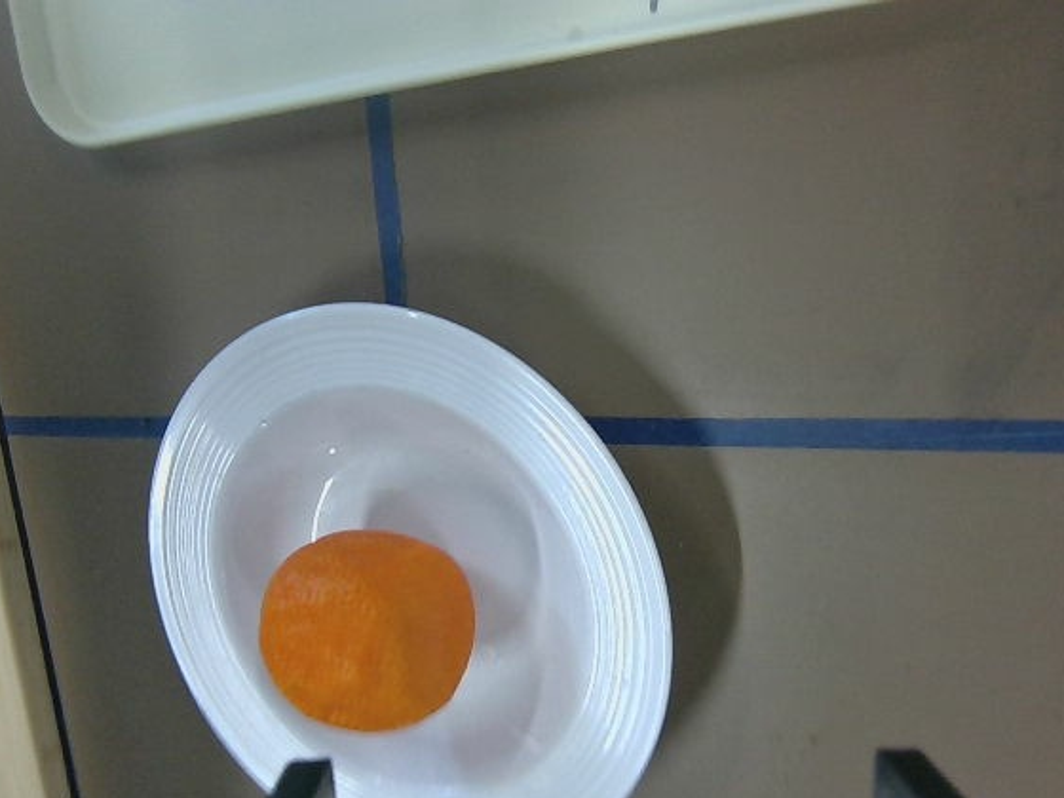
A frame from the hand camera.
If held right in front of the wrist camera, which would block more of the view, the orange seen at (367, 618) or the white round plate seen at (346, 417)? The white round plate
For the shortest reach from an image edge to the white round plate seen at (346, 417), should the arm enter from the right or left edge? Left
